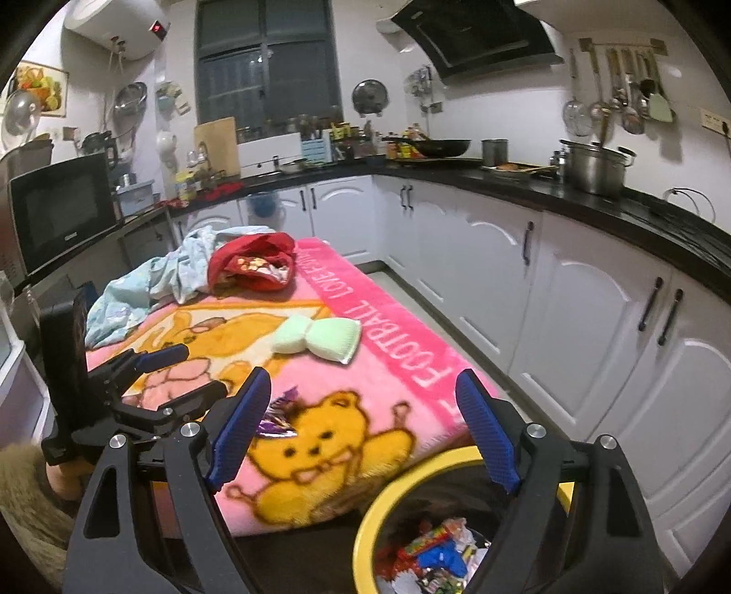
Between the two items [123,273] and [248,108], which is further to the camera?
[248,108]

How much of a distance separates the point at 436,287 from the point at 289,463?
113.6cm

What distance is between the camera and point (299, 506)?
22.0 centimetres

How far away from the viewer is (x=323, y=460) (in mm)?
258

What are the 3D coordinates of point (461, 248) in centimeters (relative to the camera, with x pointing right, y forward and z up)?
(37.1, 101.0, 19.4)

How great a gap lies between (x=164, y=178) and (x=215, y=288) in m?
1.503

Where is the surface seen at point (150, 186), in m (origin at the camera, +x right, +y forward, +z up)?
(-1.174, 1.124, 0.625)

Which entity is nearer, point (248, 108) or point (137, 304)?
point (137, 304)

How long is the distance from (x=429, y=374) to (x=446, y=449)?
4.05 inches

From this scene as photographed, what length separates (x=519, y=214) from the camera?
679 mm

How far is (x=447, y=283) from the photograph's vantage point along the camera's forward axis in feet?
3.869

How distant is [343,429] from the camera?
29.3cm

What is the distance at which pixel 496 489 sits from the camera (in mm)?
296

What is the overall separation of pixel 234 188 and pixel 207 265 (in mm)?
1013

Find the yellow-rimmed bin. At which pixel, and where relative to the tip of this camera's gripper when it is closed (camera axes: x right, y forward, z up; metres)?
(414,478), offset (0.058, 0.145, -0.170)

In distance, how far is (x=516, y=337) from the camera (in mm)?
817

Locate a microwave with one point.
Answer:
(60, 208)

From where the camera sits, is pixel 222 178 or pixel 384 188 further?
pixel 222 178

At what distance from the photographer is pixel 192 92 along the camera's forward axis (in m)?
1.371
